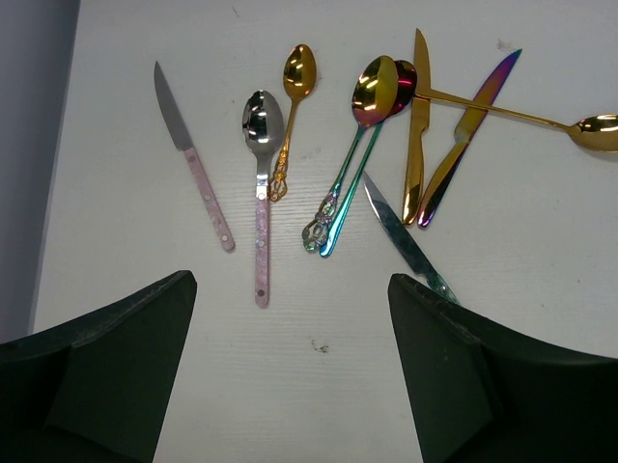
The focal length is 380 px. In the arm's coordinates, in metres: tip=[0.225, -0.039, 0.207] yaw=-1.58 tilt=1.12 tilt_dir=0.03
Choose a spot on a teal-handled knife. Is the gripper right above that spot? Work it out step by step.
Teal-handled knife: at (396, 231)
Spot straight below the gripper: (318, 308)
Error right in the image: about 0.073 m
Error up in the image: about 0.070 m
Image right, in the arm's axes = (cos(yaw), sin(yaw)) = (cos(-1.58), sin(-1.58)) = (-0.009, -1.000)
Image up, in the arm's axes = (-sin(yaw), cos(yaw)) = (1.000, -0.009)
Move = error right * image right + error up * image up = 0.073 * (-0.009, -1.000) + 0.070 * (1.000, -0.009) = (0.069, -0.074) m
New position = tip + move = (0.225, -0.039) + (0.069, -0.074) = (0.294, -0.113) m
Distance to move = sqrt(0.069^2 + (-0.074)^2) = 0.101 m
Lined up (within 0.02 m)? 0.101 >= 0.02, so no
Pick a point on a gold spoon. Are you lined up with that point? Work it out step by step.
Gold spoon: at (299, 71)
Spot straight below the gripper: (318, 308)
Error right in the image: about -0.015 m
Error up in the image: about 0.233 m
Image right, in the arm's axes = (cos(yaw), sin(yaw)) = (cos(-1.58), sin(-1.58)) = (-0.009, -1.000)
Image up, in the arm's axes = (-sin(yaw), cos(yaw)) = (1.000, -0.009)
Move = error right * image right + error up * image up = -0.015 * (-0.009, -1.000) + 0.233 * (1.000, -0.009) = (0.233, 0.013) m
New position = tip + move = (0.225, -0.039) + (0.233, 0.013) = (0.458, -0.026) m
Distance to move = sqrt(0.233^2 + 0.013^2) = 0.233 m
Lined up (within 0.02 m)? 0.233 >= 0.02, so no
